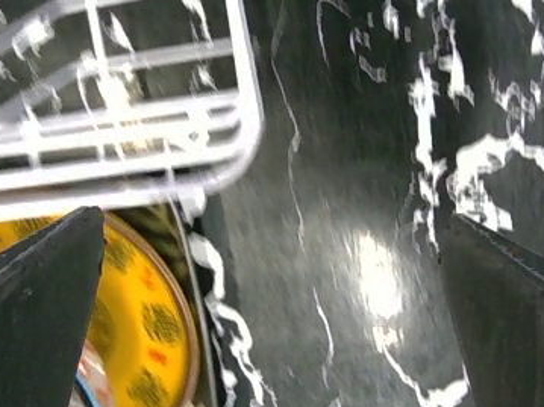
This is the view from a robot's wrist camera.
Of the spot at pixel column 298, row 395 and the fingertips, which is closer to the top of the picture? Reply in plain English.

The fingertips are nearer the top of the picture than the spot at pixel column 298, row 395.

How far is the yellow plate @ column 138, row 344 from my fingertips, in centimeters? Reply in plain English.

From the fingertips, the distance to the yellow plate @ column 138, row 344 comes to 17.7 centimeters.

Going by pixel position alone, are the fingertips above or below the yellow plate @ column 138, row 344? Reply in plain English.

In the frame, the fingertips are above the yellow plate @ column 138, row 344.

